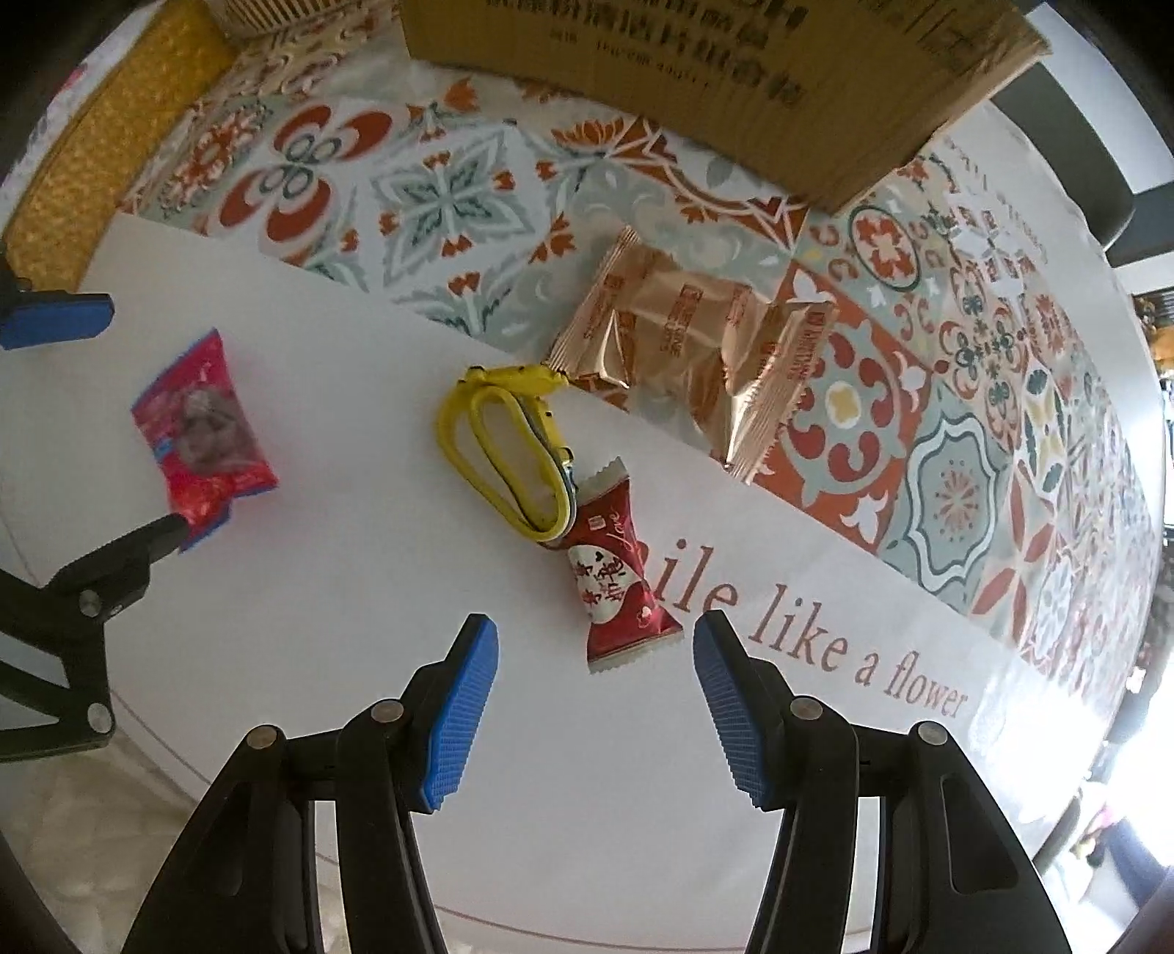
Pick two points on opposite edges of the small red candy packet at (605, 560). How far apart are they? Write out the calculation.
True size ≈ 5.3 cm
Edge pixels: (585, 500), (636, 649)
Size in pixels = √((636 − 585)² + (649 − 500)²) = 157 px
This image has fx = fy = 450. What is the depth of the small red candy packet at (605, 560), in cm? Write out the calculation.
Distance from the camera = focal length × true size ÷ size in pixels = 450 × 5.3 ÷ 157 = 15.2 cm
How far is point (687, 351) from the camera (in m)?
0.127
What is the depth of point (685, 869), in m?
0.176
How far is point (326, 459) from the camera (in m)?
0.148
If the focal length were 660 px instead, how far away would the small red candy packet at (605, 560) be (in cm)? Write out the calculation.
Distance from the camera = focal length × true size ÷ size in pixels = 660 × 5.3 ÷ 157 = 22.3 cm
